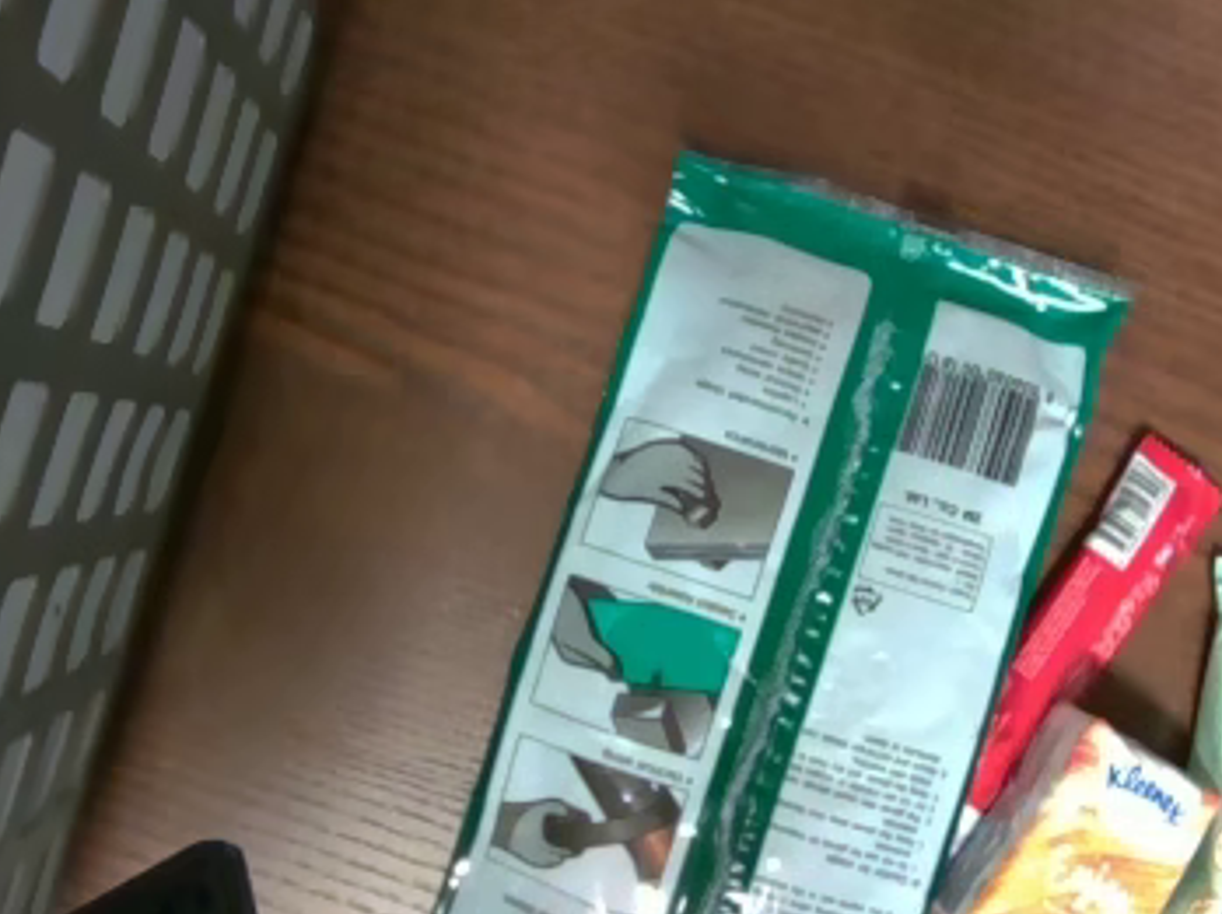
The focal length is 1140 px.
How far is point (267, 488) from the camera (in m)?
0.330
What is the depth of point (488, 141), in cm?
33.7
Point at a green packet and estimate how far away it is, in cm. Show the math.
Pixel: (849, 400)
Endpoints: (527, 633), (967, 775)
Apparent size = √((967 − 527)² + (775 − 633)²) = 462 px
True size ≈ 13.1 cm
Depth = focal length × true size / apparent size = 1140 × 13.1 / 462 = 32.3 cm
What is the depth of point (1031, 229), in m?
0.350
